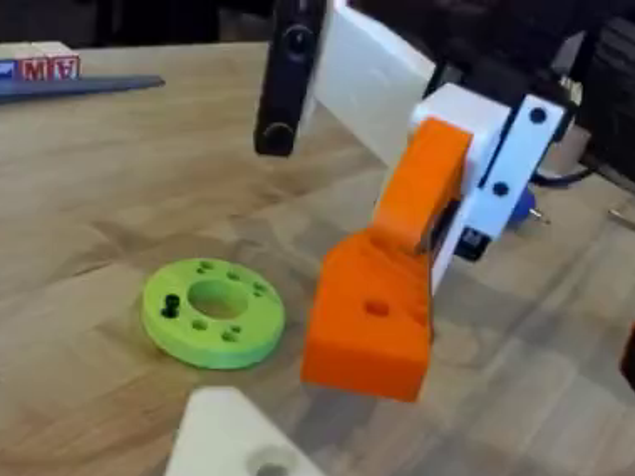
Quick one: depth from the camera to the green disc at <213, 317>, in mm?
About 394 mm.

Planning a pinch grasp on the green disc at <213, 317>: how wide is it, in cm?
Maybe 8.6 cm.

